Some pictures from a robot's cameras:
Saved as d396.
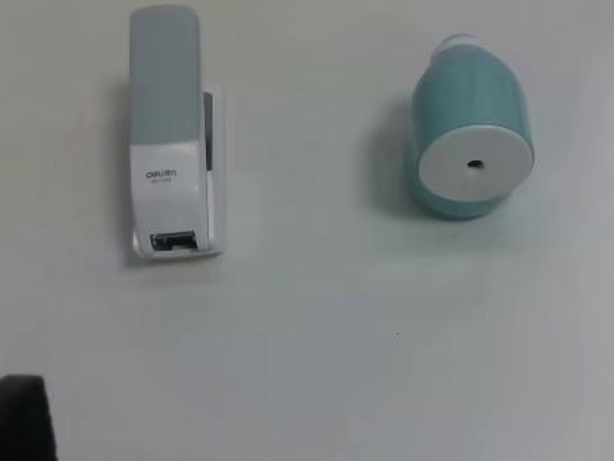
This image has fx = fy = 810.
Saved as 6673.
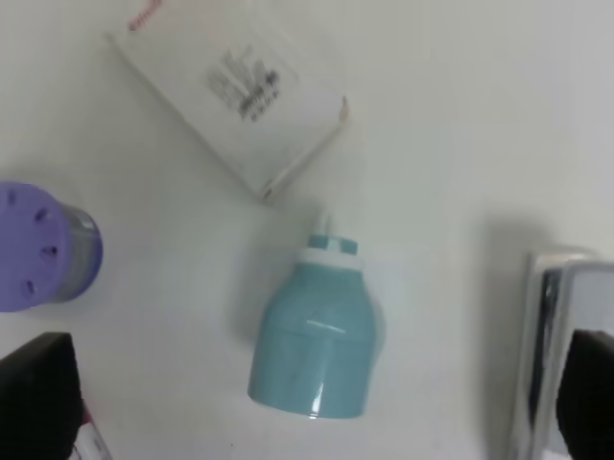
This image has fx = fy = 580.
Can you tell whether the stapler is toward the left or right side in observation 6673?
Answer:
right
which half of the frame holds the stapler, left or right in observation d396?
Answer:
left
